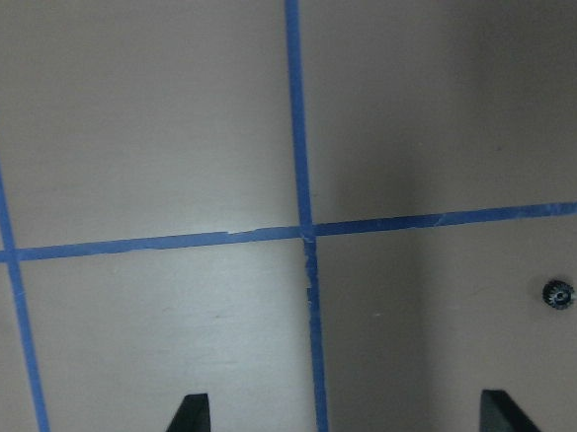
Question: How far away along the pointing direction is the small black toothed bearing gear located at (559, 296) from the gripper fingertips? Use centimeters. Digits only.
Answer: 18.3

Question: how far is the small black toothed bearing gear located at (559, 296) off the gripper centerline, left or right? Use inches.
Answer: 7.0 to the right

